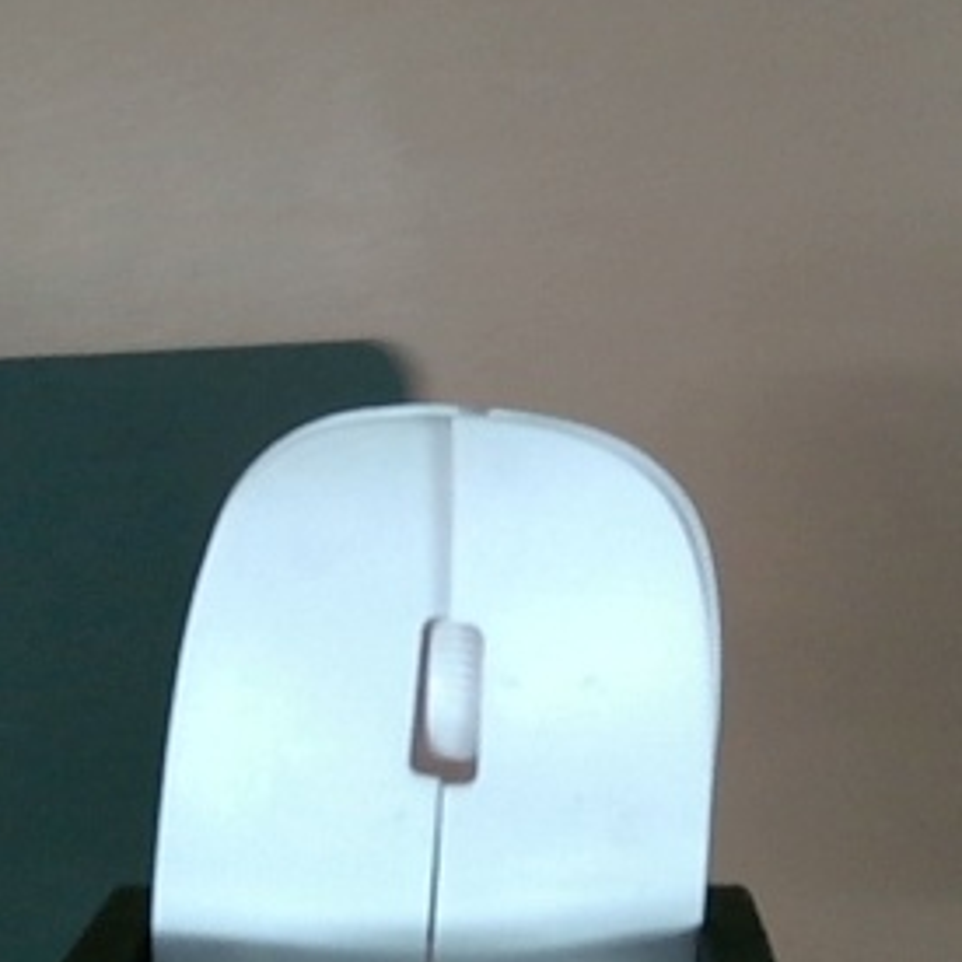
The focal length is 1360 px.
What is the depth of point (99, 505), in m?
0.320
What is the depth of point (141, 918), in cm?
14.8
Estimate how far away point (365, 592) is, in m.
0.143
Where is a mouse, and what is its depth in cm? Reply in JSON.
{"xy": [442, 732], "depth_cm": 14.4}
